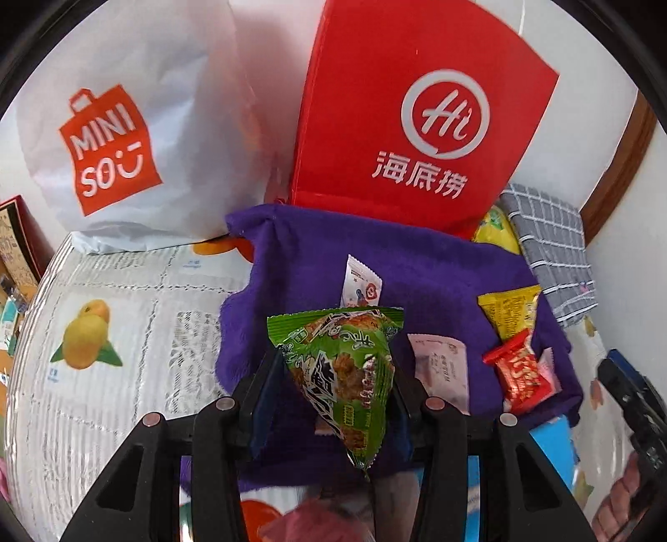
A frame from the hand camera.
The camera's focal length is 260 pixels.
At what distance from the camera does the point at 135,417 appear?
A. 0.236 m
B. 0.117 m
B.

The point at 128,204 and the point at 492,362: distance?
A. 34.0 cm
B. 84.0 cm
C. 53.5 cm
A.

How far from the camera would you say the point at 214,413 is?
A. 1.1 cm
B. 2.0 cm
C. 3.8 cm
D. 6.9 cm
D.

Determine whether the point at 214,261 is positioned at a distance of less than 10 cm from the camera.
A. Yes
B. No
B.

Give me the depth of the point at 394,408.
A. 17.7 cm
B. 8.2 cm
B.

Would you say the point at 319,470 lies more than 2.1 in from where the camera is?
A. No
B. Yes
B.

